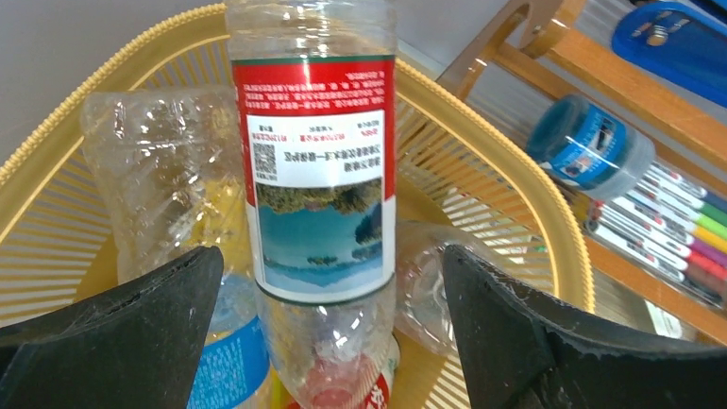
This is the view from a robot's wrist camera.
approach-axis distance from the fingertips to the bottle at (x=311, y=12) (inches)	2
